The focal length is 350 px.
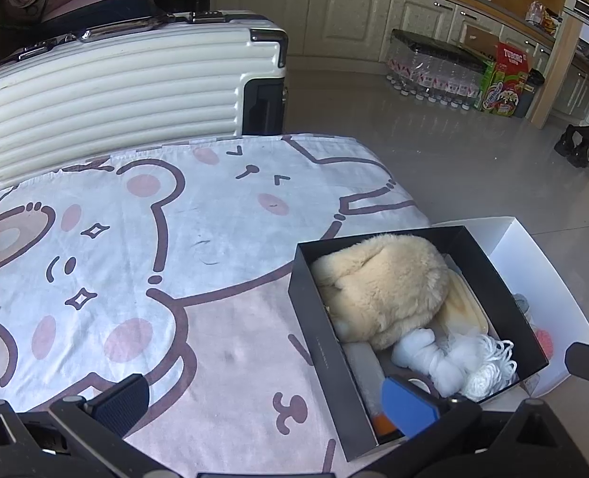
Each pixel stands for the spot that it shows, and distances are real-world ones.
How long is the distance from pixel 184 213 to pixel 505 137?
4.594ft

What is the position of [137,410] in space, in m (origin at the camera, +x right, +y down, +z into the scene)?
(-0.056, 0.061, 0.107)

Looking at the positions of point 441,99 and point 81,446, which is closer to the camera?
point 81,446

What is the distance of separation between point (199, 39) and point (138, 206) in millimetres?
243

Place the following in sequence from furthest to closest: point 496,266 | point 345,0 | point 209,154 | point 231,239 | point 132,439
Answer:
point 345,0 > point 496,266 > point 209,154 > point 231,239 > point 132,439

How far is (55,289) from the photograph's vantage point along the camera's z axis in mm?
313

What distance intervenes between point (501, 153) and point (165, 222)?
4.018 ft

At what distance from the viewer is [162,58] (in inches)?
16.19

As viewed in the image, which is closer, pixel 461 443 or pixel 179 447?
pixel 461 443

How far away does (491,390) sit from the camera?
25.8cm

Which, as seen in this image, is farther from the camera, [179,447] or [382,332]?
[382,332]

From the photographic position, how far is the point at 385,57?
1380 mm

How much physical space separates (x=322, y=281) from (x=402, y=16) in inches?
57.31

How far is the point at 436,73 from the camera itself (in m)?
1.214

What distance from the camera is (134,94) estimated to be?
0.431 meters

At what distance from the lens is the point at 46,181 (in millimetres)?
427

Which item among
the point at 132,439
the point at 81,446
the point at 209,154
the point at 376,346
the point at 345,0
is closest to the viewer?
the point at 81,446

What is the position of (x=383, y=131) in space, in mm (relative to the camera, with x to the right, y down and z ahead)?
(273, -334, 1030)

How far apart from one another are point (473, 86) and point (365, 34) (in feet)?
1.641

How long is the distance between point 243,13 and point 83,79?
0.303m

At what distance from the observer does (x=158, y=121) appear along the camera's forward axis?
476 millimetres

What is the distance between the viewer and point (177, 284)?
337mm

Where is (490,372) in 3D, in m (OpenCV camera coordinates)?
(0.177, 0.109, 0.261)
